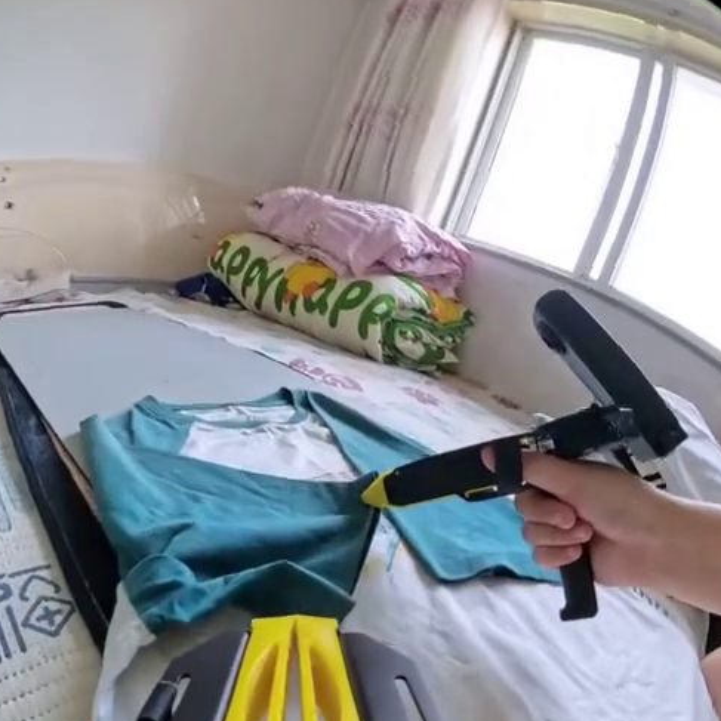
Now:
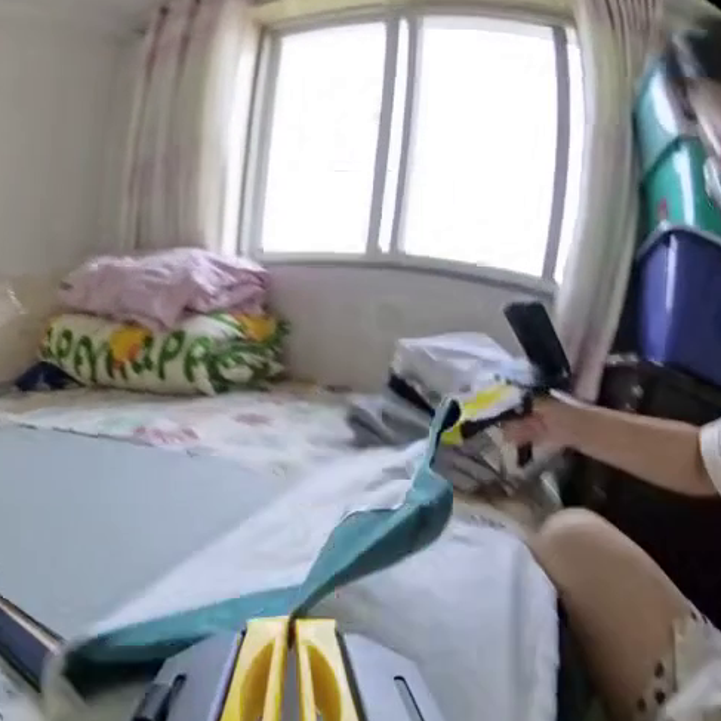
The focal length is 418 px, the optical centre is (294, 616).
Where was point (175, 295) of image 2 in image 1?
[372, 244]
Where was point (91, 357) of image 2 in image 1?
[262, 281]
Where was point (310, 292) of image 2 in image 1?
[508, 292]
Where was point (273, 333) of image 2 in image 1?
[457, 321]
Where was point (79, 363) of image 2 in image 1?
[248, 284]
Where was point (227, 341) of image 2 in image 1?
[411, 309]
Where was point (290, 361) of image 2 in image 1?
[465, 357]
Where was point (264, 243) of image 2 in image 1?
[471, 231]
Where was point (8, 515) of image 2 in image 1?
[128, 394]
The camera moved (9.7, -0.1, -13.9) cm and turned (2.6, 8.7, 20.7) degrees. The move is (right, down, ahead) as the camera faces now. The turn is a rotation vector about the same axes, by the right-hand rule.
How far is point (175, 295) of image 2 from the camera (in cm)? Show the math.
Match in image 1: (372, 244)
Lens distortion: too large to triangulate
Estimated depth ≈ 139.0 cm
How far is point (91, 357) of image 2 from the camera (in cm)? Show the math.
Match in image 1: (262, 281)
Lens distortion: too large to triangulate
Estimated depth ≈ 163.7 cm
